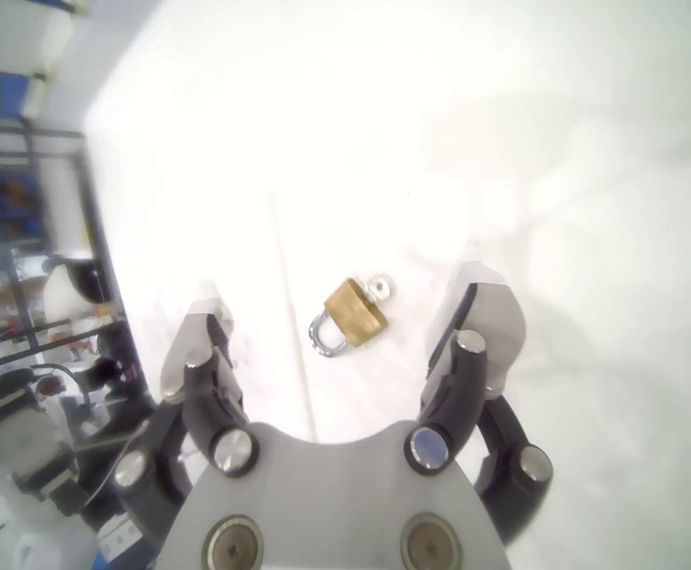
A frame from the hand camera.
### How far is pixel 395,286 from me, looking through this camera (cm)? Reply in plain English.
Pixel 395,286 sits 18.1cm from the camera.

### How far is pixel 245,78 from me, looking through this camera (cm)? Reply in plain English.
Pixel 245,78 sits 21.3cm from the camera.

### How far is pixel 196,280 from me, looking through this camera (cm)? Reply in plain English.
Pixel 196,280 sits 32.4cm from the camera.

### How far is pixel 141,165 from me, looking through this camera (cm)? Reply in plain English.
Pixel 141,165 sits 34.4cm from the camera.

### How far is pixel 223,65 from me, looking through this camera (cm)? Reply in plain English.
Pixel 223,65 sits 22.3cm from the camera.

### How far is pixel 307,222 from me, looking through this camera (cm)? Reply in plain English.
Pixel 307,222 sits 21.1cm from the camera.

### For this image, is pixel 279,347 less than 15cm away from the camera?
No.

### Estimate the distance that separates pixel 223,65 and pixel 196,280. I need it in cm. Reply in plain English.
As the crow flies, pixel 223,65 to pixel 196,280 is 23.4cm.

